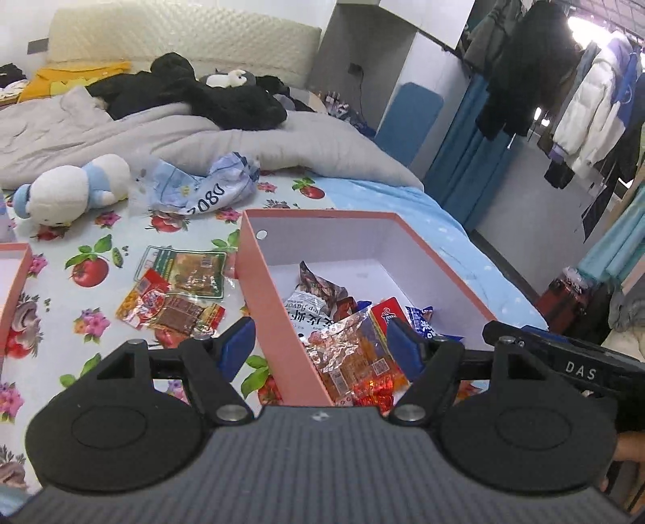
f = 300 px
d(the plush toy located at [72, 189], the padded headboard located at [181, 37]): 156 cm
dist the pink cardboard box located at [282, 342] to the rumpled grey duvet located at [161, 137]: 59 cm
farther one between the plush toy located at [72, 189] and the rumpled grey duvet located at [161, 137]: the rumpled grey duvet
